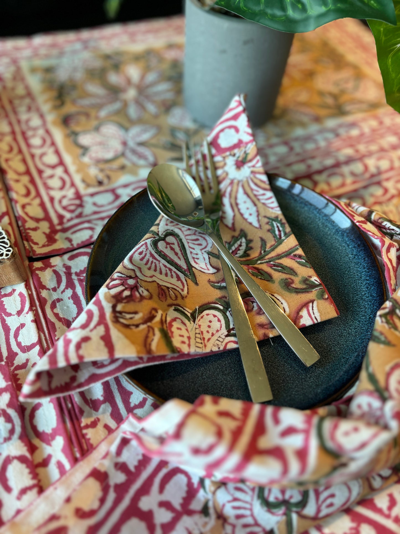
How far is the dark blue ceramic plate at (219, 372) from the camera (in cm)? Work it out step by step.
Endpoints: (85, 291), (387, 293)
True size ≈ 22.1 cm
Size in the image = √((387 - 85)² + (293 - 291)²) = 302 px
Focal length ≈ 390 px
Distance from the camera = focal length × true size / size in the image = 390 × 22.1 / 302 = 28.5 cm
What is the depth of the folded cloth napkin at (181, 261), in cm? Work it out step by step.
Endpoints: (22, 396), (312, 267)
True size ≈ 23.2 cm
Size in the image = √((312 - 22)² + (396 - 267)²) = 317 px
Distance from the camera = focal length × true size / size in the image = 390 × 23.2 / 317 = 28.5 cm
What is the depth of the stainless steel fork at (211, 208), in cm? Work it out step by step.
Endpoints: (193, 145), (259, 402)
True size ≈ 17.8 cm
Size in the image = √((259 - 193)² + (402 - 145)²) = 265 px
Distance from the camera = focal length × true size / size in the image = 390 × 17.8 / 265 = 26.2 cm
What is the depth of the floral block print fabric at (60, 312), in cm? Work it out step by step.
Endpoints: (58, 255), (110, 433)
True size ≈ 13.0 cm
Size in the image = √((110 - 58)² + (433 - 255)²) = 185 px
Distance from the camera = focal length × true size / size in the image = 390 × 13.0 / 185 = 27.4 cm
